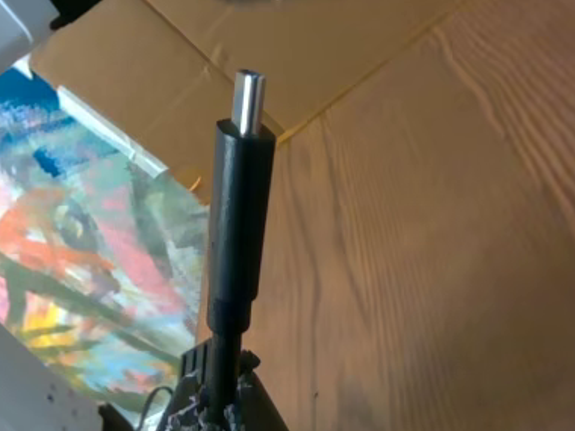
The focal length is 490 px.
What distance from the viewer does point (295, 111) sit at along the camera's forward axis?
32.77 inches

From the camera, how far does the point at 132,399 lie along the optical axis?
4.570 ft

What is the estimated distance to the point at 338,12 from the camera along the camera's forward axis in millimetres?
743

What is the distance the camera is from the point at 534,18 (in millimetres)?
596

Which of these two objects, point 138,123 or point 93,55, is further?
point 138,123

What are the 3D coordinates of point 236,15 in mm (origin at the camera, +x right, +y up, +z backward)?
(-77, 295, -734)

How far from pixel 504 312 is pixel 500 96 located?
0.258m

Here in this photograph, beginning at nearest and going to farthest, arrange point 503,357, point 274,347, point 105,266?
point 503,357 < point 274,347 < point 105,266

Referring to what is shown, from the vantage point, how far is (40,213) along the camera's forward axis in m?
0.948

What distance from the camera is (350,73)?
0.797 metres

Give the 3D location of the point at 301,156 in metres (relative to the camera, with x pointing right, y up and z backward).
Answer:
(0.019, 0.091, -0.780)

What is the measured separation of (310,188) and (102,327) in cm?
76.2

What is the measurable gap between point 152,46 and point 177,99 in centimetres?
9.4

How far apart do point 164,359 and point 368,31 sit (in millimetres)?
940

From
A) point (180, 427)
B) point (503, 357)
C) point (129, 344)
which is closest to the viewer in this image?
point (180, 427)

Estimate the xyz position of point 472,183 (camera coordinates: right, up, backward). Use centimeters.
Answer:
(17.4, 3.0, -50.8)

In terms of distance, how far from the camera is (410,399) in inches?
16.11

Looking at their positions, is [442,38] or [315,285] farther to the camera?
[442,38]

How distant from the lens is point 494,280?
429 mm

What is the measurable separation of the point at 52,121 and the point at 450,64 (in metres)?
0.636

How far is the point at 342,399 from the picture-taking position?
452mm

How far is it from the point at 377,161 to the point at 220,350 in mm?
574

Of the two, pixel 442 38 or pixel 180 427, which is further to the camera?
pixel 442 38
